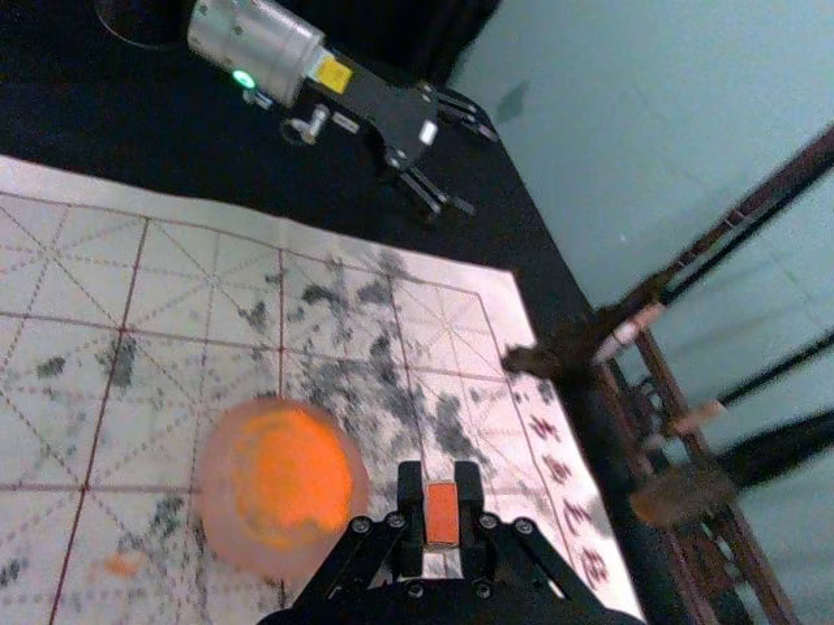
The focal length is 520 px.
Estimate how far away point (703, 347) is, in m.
0.468
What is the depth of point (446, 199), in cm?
36.6
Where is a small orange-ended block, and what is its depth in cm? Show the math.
Pixel: (441, 494)
Edges: (441, 482), (441, 547)
Apparent span = 547 - 482 = 65 px
True span ~ 1.8 cm
Distance from the camera = focal length * true span / apparent span = 520 * 1.8 / 65 = 14.4 cm
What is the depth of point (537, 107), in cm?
72.8
